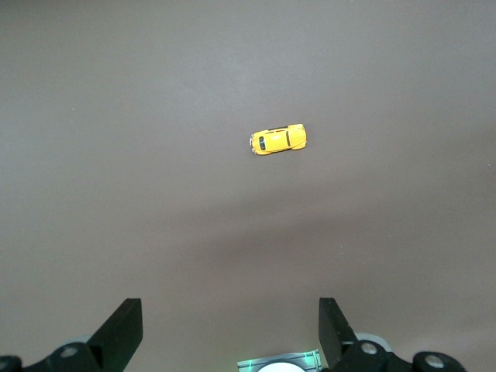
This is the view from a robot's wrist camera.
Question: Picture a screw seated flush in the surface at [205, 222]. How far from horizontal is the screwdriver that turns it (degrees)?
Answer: 90°

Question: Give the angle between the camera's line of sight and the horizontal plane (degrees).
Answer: 79°

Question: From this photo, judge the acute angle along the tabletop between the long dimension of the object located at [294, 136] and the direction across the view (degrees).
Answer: 8°

